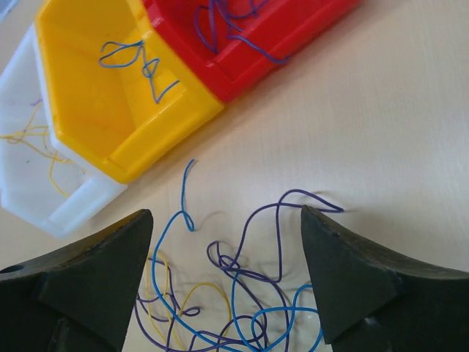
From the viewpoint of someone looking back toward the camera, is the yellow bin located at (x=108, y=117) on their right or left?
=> right
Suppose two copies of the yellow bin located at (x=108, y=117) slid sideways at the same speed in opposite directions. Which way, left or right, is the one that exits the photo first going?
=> left
